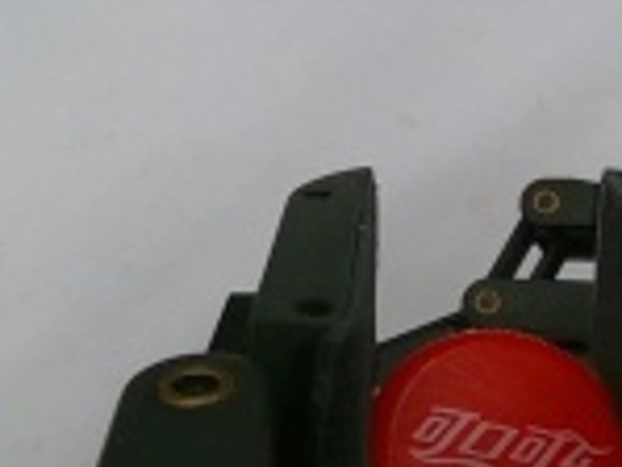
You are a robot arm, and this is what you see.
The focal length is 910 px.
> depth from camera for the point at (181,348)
11.6 in.
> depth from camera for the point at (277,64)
13.8 in.
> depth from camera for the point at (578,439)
3.7 in.
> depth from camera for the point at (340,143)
13.3 in.
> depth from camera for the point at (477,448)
3.7 in.
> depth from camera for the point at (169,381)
3.1 in.
